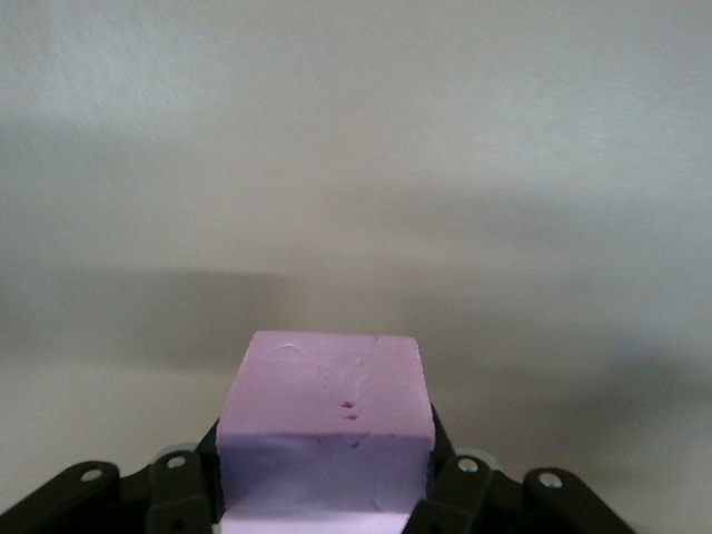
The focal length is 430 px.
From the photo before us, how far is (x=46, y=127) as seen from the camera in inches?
9.70

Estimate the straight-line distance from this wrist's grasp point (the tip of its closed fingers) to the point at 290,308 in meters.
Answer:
0.137

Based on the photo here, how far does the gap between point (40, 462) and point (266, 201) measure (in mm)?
254

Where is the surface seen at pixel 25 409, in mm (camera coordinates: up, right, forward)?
(-96, -232, 296)

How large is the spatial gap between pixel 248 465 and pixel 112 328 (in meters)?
0.213

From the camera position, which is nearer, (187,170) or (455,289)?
(187,170)

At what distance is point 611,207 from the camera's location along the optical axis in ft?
0.949

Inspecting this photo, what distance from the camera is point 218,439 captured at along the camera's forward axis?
11.7 cm

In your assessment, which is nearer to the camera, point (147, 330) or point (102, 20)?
point (102, 20)

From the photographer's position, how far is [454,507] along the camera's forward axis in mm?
91

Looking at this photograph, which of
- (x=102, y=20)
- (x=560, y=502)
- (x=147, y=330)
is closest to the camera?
(x=560, y=502)

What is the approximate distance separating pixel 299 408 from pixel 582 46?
0.268m

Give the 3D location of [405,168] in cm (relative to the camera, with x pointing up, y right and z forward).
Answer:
(6.5, 2.9, 27.1)

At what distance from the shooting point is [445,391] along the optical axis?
0.320m

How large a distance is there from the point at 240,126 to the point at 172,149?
1.69 inches

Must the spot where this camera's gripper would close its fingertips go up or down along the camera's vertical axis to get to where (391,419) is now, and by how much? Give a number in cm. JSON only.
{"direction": "up", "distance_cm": 1.9}

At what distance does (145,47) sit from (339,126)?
11.6 centimetres

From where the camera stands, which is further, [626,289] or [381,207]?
[626,289]

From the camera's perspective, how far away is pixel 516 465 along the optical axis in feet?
1.136

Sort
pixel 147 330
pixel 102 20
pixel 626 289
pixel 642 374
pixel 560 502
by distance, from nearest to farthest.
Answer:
pixel 560 502, pixel 102 20, pixel 147 330, pixel 626 289, pixel 642 374

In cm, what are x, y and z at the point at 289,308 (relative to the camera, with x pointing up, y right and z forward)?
(-2.5, -4.7, 29.1)

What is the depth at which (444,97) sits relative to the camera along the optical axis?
0.260 meters

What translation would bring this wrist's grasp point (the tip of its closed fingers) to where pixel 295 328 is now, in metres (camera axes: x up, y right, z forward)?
(0.023, -0.034, 0.131)

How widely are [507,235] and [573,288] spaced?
0.066 metres

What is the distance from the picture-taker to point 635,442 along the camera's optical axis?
0.350 m

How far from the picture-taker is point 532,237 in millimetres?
291

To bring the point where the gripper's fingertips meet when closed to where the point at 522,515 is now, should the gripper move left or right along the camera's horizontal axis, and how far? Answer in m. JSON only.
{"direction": "right", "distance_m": 0.049}
